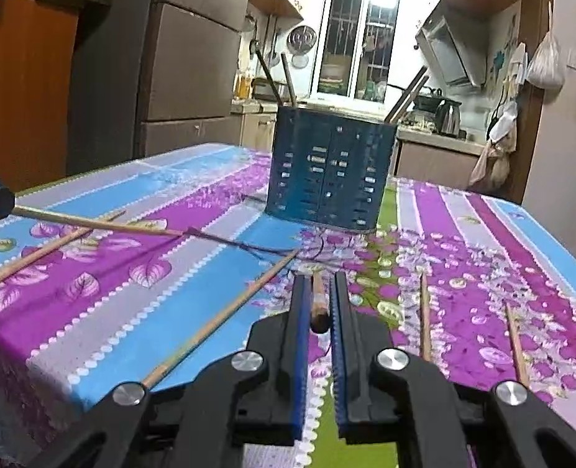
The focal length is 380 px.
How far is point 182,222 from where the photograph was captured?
43.6 centimetres

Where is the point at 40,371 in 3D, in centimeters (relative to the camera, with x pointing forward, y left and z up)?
(18.6, 15.1, -8.7)

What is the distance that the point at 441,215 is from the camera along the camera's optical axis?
608 millimetres

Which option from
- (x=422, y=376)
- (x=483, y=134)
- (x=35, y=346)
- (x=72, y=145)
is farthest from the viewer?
(x=483, y=134)

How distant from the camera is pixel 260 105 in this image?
2168mm

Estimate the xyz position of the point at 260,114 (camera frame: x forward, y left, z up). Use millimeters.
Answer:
(2185, 173, 707)

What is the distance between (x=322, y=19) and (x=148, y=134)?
10.056 feet

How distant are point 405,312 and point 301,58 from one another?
3659 millimetres

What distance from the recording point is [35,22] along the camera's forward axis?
72.7 cm

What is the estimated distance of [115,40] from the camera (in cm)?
97.2

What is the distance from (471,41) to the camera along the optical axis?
207.0 centimetres

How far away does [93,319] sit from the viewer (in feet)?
0.800

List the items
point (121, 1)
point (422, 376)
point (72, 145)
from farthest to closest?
point (72, 145) > point (121, 1) > point (422, 376)

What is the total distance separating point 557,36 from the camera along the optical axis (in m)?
1.197

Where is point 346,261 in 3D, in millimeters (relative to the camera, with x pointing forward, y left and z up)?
(399, -61, -29)

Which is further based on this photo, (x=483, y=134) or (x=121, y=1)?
(x=483, y=134)

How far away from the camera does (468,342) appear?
27.4cm

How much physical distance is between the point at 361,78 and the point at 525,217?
3.271m

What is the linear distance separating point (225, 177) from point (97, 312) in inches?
17.00

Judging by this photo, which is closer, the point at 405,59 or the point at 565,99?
the point at 565,99

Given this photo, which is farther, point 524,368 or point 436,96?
point 436,96

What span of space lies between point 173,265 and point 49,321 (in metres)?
0.134

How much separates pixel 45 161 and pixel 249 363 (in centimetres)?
114.0
